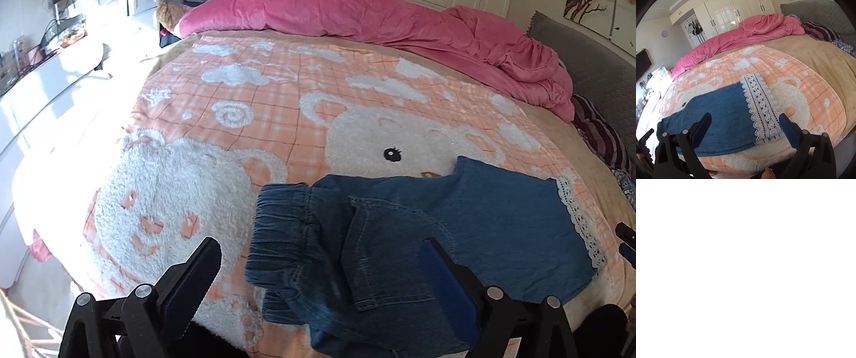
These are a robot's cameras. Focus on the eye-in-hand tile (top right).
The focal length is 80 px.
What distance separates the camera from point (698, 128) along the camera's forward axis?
7.0cm

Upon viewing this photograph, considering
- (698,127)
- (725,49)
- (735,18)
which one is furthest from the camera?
(735,18)

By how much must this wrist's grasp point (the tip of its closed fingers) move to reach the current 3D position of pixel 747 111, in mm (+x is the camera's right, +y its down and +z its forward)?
(5, 14, 67)

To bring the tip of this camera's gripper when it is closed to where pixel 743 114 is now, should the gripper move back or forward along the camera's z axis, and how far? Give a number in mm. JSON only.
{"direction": "forward", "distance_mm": 66}

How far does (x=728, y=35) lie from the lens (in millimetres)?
739

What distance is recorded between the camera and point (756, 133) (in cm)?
15.1

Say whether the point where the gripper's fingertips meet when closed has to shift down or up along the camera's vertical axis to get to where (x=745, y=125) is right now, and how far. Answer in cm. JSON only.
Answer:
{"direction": "down", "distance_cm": 3.9}

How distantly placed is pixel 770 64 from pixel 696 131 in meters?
0.35

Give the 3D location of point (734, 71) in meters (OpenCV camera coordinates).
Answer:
(-0.050, -0.091, 0.393)

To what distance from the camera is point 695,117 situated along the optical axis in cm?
23.8

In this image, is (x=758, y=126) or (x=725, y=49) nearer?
(x=758, y=126)

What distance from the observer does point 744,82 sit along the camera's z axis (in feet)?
0.87

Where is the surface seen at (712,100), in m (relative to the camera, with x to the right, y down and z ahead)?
(-0.111, 0.035, 0.271)

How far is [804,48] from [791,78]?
0.34 metres

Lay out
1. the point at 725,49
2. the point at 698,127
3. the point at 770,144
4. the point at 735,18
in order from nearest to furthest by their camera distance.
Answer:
1. the point at 698,127
2. the point at 770,144
3. the point at 725,49
4. the point at 735,18

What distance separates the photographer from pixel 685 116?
0.839ft

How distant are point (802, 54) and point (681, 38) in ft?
11.96

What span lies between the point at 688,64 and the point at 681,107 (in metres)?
0.69

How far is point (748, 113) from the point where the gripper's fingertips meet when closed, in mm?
66

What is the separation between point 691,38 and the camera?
2.43 metres

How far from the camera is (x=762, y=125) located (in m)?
0.16

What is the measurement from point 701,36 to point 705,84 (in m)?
3.38

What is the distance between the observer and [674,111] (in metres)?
0.33

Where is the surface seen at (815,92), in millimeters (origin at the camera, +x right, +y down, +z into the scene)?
(192, 4, 171)

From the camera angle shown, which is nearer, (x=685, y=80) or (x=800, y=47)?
(x=800, y=47)

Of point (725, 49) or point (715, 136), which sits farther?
point (725, 49)

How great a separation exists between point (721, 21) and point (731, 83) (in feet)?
8.77
